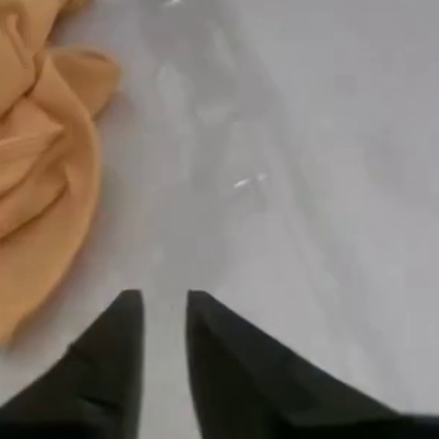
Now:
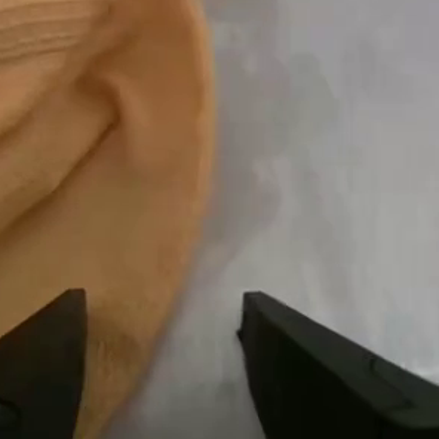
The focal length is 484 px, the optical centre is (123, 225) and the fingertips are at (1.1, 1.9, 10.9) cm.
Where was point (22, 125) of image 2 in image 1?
[22, 182]
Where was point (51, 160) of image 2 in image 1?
[37, 200]
